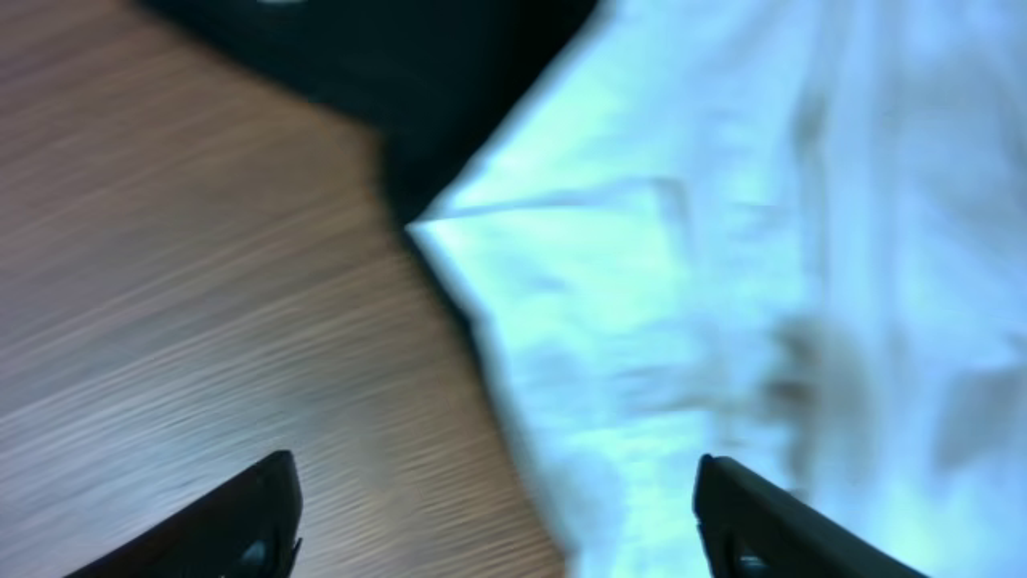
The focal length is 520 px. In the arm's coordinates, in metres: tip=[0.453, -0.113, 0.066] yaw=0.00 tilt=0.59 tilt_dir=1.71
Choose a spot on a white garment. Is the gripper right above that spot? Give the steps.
White garment: pixel (621, 456)
Where the gripper would land: (529, 432)
Offset right in the image ≈ 0.029 m
Offset up in the image ≈ -0.007 m
Image right, in the arm's axes = (cos(yaw), sin(yaw)) = (cos(0.00), sin(0.00)) = (1.000, 0.000)
Image up, in the arm's axes = (-sin(yaw), cos(yaw)) = (0.000, 1.000)
Move = offset right × image right + offset up × image up = 0.029 × (1.000, 0.000) + (-0.007) × (0.000, 1.000) = (0.029, -0.007) m
Goal = tip + move = (0.453, -0.113) + (0.029, -0.007) = (0.482, -0.120) m
Distance to move = √(0.029² + (-0.007)²) = 0.030 m
Lined up (within 0.02 m)? 0.030 ≥ 0.02, so no
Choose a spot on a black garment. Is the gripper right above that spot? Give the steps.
Black garment: pixel (419, 66)
Where the gripper would land: (529, 432)
Offset right in the image ≈ -0.037 m
Offset up in the image ≈ 0.123 m
Image right, in the arm's axes = (cos(yaw), sin(yaw)) = (cos(0.00), sin(0.00)) = (1.000, 0.000)
Image up, in the arm's axes = (-sin(yaw), cos(yaw)) = (0.000, 1.000)
Move = offset right × image right + offset up × image up = -0.037 × (1.000, 0.000) + 0.123 × (0.000, 1.000) = (-0.037, 0.123) m
Goal = tip + move = (0.453, -0.113) + (-0.037, 0.123) = (0.416, 0.010) m
Distance to move = √((-0.037)² + 0.123²) = 0.128 m
Lined up (within 0.02 m)? 0.128 ≥ 0.02, so no
